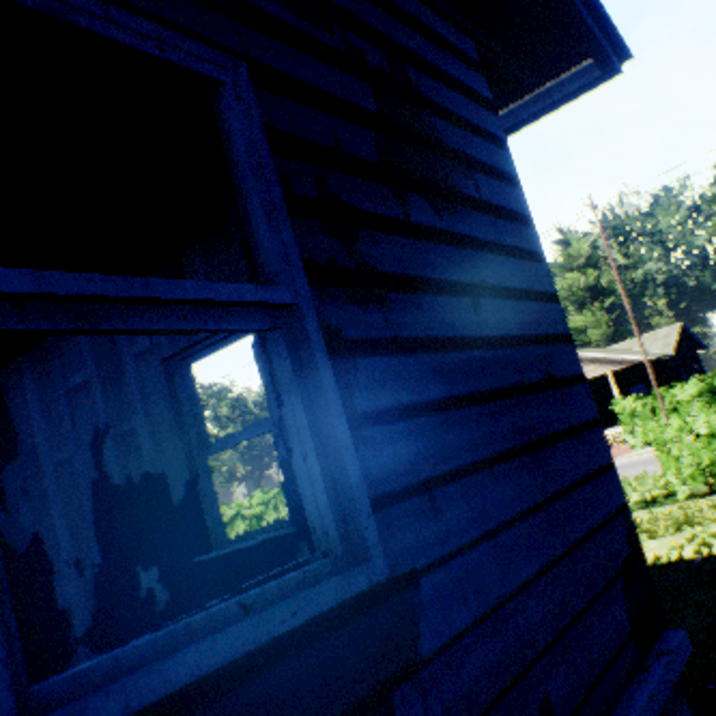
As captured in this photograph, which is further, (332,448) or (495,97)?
(495,97)

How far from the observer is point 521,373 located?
3008 millimetres

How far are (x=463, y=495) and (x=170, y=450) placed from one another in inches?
142

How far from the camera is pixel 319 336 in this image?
2.00m

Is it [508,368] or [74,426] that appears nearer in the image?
[508,368]

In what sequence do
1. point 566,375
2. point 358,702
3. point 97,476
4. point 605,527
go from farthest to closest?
point 97,476 > point 566,375 > point 605,527 > point 358,702

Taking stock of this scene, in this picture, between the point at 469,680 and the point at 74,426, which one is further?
the point at 74,426

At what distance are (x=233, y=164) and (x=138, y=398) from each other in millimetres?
3900

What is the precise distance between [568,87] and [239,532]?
47.2m

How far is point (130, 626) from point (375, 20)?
5046 mm

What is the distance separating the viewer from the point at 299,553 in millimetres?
4672

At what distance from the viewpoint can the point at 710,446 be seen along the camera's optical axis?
14986mm

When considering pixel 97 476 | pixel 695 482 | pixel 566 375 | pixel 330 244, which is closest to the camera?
pixel 330 244

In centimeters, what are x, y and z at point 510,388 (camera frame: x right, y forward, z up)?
(65, 288, -13)

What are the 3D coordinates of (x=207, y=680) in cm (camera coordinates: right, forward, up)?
(-30, 141, -65)

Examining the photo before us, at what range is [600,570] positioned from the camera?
2.98 metres

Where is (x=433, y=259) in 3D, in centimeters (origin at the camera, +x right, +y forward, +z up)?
(31, 272, 39)

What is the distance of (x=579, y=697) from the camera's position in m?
2.49

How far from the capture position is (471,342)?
274cm

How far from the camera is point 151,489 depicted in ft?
18.4

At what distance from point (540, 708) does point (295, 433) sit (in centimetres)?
126

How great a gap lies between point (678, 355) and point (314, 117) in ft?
165

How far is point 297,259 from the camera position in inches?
80.3
